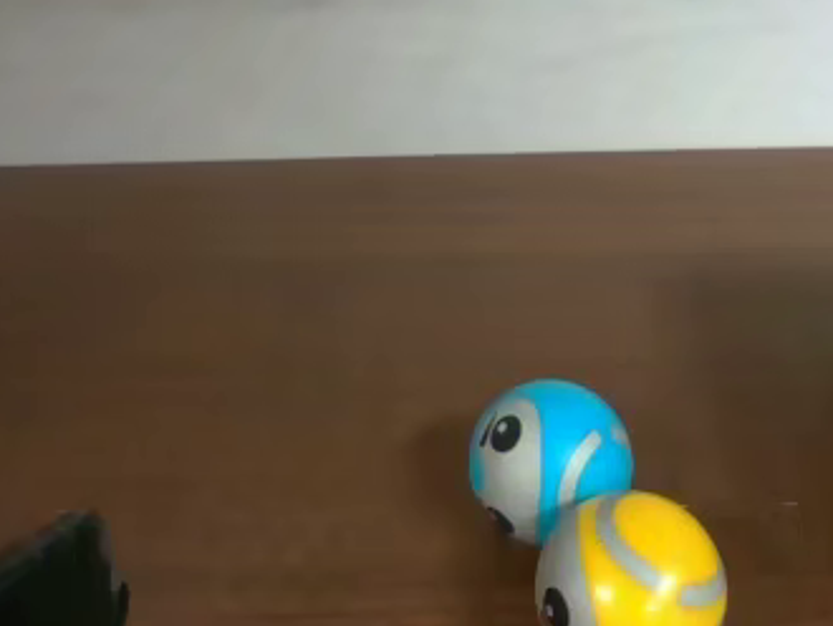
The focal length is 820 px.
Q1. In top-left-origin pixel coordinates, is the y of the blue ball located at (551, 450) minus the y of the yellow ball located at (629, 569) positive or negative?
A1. negative

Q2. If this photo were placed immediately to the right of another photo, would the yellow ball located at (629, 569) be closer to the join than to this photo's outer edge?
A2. no

